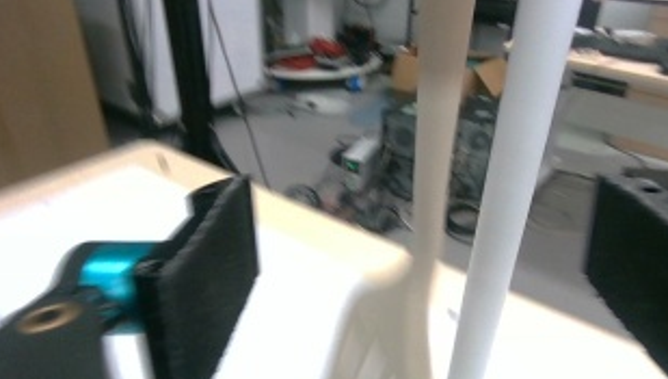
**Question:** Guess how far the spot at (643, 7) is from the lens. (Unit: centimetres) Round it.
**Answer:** 204 centimetres.

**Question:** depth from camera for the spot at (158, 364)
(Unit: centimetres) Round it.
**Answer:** 7 centimetres.

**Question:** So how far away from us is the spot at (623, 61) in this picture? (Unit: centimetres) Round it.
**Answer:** 134 centimetres.

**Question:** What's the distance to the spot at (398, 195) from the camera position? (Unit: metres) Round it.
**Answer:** 1.90 metres.

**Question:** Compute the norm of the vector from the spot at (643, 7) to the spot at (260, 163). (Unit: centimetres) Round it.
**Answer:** 190 centimetres.

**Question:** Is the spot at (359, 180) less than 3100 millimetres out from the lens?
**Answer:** Yes.

